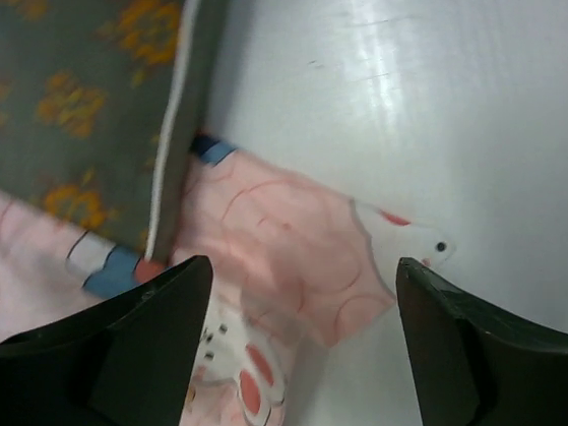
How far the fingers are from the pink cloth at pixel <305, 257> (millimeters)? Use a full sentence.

The gap between the jaw tips and the pink cloth at pixel <305, 257> is about 38 mm.

